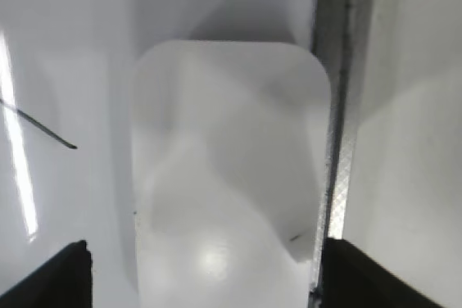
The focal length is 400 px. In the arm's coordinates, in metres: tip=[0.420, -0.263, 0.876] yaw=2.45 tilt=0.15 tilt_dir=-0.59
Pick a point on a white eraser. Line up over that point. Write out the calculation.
White eraser: pixel (227, 206)
Where the gripper would land: (210, 236)
Offset right in the image ≈ 0.005 m
Offset up in the image ≈ 0.012 m
Image right, in the arm's axes = (cos(yaw), sin(yaw)) = (cos(2.45), sin(2.45)) = (-0.770, 0.638)
Image up, in the arm's axes = (-sin(yaw), cos(yaw)) = (-0.638, -0.770)
Move = offset right · image right + offset up · image up = 0.005 · (-0.770, 0.638) + 0.012 · (-0.638, -0.770) = (-0.012, -0.006) m
New position = tip + move = (0.420, -0.263) + (-0.012, -0.006) = (0.408, -0.269) m
Distance to move = √((-0.012)² + (-0.006)²) = 0.013 m
Lined up before the move (within 0.02 m)? 0.013 < 0.02, so yes
